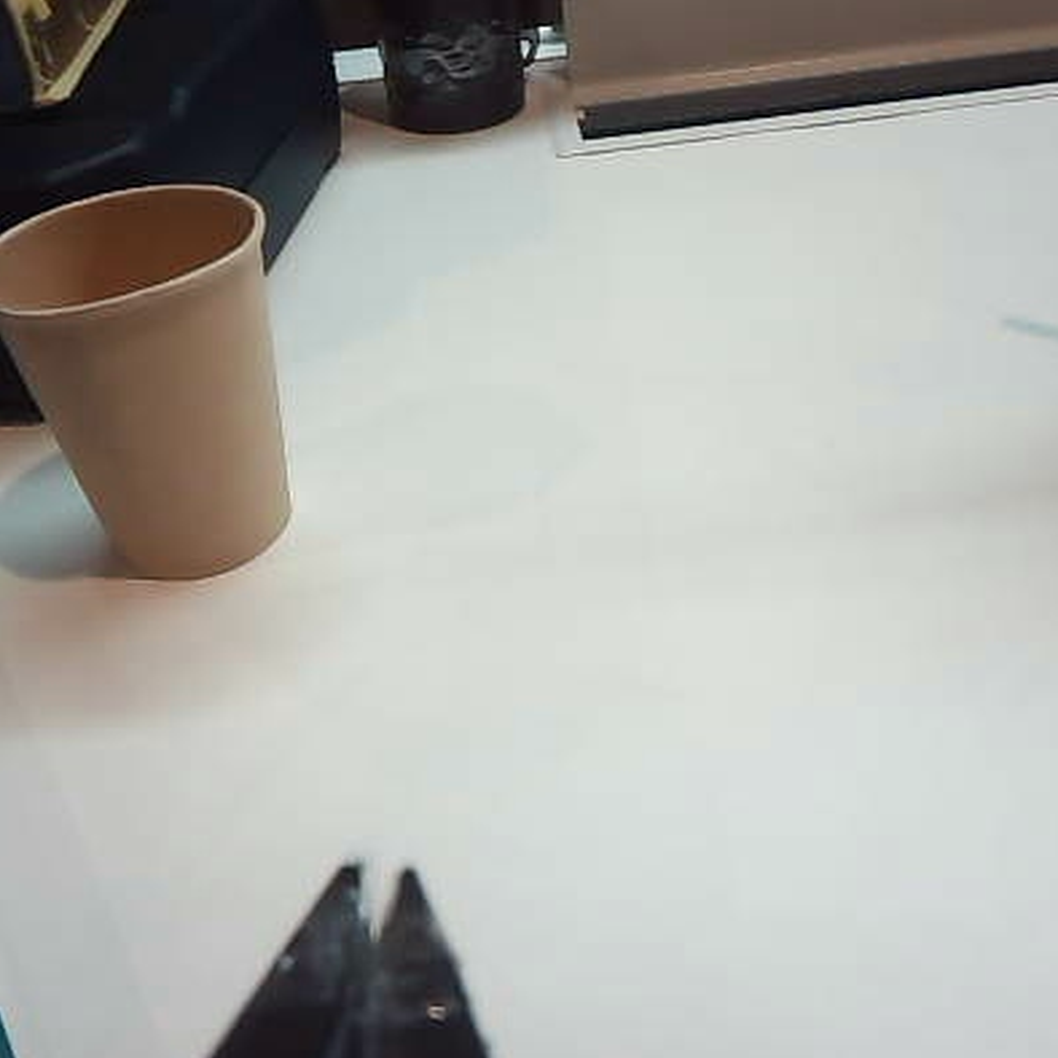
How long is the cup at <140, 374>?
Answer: It measures roughly 108mm.
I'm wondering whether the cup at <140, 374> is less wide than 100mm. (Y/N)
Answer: Y
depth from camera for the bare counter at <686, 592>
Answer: I'd estimate 320mm.
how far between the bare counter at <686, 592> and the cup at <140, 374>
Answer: They're about 150mm apart.
